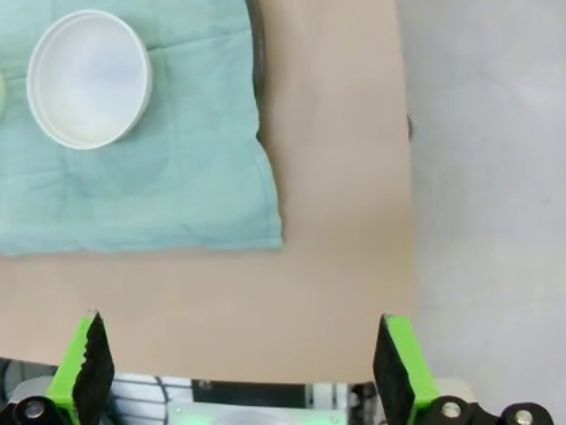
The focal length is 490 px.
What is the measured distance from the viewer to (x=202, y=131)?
0.408 m

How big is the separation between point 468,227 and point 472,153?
0.649 ft

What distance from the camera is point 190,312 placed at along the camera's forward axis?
445 mm

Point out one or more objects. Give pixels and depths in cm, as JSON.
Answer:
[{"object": "white bowl", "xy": [90, 77], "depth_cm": 40.0}]

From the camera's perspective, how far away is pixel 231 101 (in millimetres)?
395

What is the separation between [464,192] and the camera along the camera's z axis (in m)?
1.247

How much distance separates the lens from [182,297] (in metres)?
0.444

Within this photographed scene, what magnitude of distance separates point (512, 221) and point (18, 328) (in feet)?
3.927

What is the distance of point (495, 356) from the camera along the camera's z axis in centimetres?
131.0

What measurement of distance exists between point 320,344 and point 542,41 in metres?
1.133

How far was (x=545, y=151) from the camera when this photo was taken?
119.3cm

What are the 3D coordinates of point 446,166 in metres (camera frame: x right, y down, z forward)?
(0.434, -0.118, 1.242)

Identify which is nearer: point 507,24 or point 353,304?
point 353,304

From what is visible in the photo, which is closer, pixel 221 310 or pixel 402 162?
pixel 402 162

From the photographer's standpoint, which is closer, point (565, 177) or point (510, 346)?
point (565, 177)

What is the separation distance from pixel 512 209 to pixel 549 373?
0.531 metres

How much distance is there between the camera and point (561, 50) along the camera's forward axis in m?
1.135

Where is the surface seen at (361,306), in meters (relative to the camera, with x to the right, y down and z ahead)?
(0.070, 0.082, 0.420)
